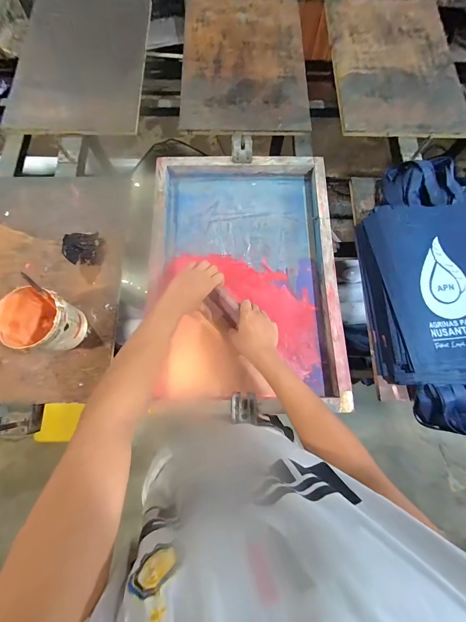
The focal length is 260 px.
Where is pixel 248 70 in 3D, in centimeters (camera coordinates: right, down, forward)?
(5.0, -79.6, 87.6)

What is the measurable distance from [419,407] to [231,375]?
1.409 ft

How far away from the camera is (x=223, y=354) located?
621 millimetres

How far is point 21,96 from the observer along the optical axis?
84.4 cm

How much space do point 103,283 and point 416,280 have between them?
2.582 feet

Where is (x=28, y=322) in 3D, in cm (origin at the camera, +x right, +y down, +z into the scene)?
(-44.9, 2.4, 58.3)

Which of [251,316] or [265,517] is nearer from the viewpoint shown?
[265,517]

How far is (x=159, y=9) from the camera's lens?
69.32 inches

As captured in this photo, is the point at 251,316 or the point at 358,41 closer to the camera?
the point at 251,316

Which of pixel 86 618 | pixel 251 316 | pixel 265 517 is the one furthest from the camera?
pixel 251 316

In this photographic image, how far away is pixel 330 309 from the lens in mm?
622

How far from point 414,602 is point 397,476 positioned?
1637 millimetres

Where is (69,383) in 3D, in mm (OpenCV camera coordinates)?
(-374, 167, 608)

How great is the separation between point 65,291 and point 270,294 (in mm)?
514

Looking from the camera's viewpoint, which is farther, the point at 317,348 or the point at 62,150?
the point at 62,150

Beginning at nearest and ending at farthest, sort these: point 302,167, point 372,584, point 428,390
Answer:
point 372,584 → point 428,390 → point 302,167

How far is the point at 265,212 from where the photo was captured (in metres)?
0.716

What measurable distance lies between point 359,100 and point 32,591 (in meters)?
1.233

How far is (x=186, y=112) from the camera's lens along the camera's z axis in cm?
82.2

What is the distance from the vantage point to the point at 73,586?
0.184 meters

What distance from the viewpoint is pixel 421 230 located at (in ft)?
2.280

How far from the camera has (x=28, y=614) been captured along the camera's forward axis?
0.550 ft

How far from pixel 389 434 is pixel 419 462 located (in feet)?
0.686
